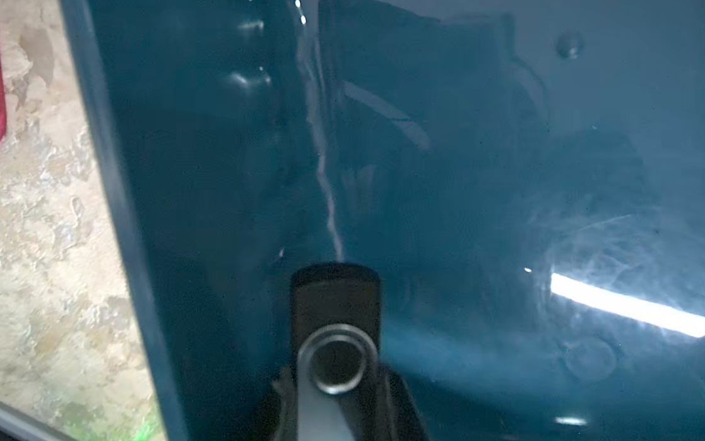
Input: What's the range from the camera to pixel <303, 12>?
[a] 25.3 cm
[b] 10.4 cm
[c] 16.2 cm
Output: [b] 10.4 cm
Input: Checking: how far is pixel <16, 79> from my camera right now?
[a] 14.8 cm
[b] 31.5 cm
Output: [a] 14.8 cm
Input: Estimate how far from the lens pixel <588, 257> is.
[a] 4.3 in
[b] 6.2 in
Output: [a] 4.3 in
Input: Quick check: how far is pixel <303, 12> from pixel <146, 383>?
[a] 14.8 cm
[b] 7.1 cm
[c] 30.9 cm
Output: [a] 14.8 cm
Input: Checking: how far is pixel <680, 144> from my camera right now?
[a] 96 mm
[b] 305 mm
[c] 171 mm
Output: [a] 96 mm
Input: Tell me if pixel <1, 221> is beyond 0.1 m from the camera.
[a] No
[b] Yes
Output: [b] Yes
